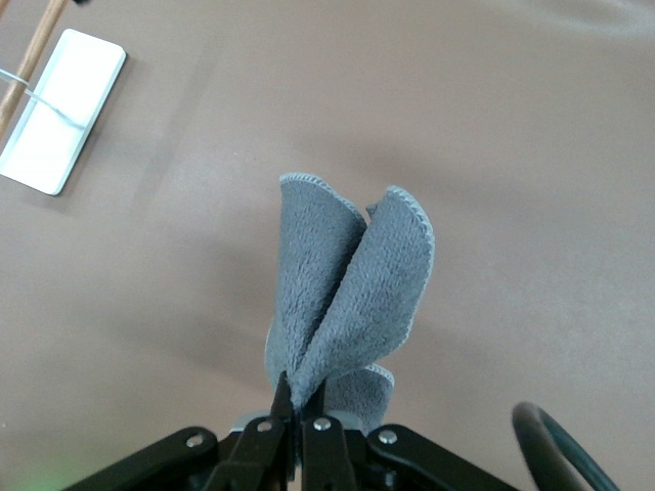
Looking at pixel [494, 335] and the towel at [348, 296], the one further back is pixel [494, 335].
